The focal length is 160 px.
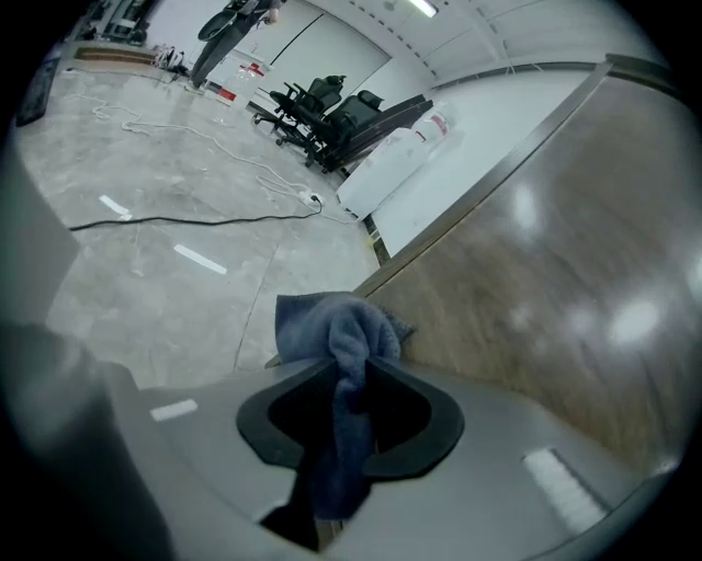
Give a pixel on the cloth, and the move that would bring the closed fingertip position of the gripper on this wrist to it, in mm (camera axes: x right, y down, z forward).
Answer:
(333, 328), offset (-6, -19, -4)

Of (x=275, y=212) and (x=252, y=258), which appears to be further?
(x=275, y=212)

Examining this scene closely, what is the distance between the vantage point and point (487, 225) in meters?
0.082

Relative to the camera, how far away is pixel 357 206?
132.6 cm

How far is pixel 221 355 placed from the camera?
22.6 cm

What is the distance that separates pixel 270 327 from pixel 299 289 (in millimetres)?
150

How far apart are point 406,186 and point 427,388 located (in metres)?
1.408

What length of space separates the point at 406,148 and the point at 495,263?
1396 millimetres

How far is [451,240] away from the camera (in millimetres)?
98

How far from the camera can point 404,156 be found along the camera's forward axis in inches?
42.25

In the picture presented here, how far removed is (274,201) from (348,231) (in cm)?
50.3

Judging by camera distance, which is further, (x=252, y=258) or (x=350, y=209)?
(x=350, y=209)

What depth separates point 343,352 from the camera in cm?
9.7

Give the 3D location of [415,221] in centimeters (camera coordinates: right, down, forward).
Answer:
(37.1, -32.7, 94.0)

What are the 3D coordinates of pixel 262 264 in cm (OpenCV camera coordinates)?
(-24.9, -3.0, 41.6)

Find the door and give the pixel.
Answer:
(547,274)

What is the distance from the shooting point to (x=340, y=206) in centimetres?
128.9

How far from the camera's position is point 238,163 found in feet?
2.028

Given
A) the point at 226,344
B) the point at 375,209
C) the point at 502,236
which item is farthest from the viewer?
the point at 375,209
